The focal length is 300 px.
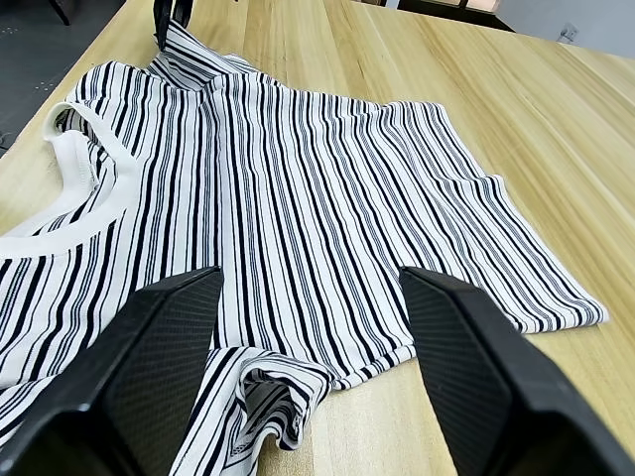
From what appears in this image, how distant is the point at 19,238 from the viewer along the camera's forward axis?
0.19 metres

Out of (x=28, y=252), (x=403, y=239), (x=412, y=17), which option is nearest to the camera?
(x=28, y=252)

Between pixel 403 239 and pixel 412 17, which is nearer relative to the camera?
pixel 403 239

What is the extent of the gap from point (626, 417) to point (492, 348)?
23.3cm

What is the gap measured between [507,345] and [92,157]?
300 mm

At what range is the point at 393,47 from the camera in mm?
507

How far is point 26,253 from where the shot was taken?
185 millimetres

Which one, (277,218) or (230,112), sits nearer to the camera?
(277,218)

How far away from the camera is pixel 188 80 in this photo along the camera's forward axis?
12.92 inches

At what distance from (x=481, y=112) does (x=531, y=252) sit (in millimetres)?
248

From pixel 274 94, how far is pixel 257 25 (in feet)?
0.75

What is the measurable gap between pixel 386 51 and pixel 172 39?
33.7 centimetres

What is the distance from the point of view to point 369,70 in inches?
17.24

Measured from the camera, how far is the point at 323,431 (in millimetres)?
160

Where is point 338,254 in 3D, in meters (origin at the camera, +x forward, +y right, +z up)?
(0.231, 0.016, 0.001)

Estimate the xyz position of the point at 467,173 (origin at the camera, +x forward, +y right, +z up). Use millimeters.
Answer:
(327, 163, 90)

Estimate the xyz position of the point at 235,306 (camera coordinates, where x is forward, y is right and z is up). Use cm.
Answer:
(19.1, -5.2, -3.3)

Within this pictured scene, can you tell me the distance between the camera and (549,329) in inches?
8.71

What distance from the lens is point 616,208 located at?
33.7 centimetres

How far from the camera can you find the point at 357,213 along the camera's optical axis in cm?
26.0

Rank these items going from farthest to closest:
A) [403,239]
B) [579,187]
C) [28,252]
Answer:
1. [579,187]
2. [403,239]
3. [28,252]

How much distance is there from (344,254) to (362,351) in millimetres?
76

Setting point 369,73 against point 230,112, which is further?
point 369,73
